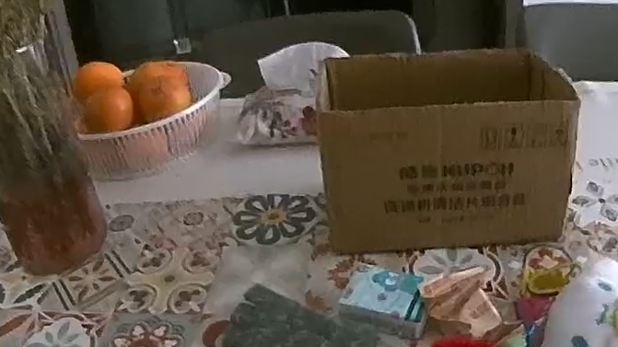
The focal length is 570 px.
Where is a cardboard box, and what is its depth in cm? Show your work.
Location: (443, 149)
Edges: (322, 156), (575, 142)
Apparent size = √((575 - 322)² + (156 - 142)²) = 253 px
Physical size ≈ 22.7 cm
Depth = focal length × physical size / apparent size = 570 × 22.7 / 253 = 51.1 cm
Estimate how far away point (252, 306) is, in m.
0.466
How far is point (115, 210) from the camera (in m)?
0.664
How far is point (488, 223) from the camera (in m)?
0.528
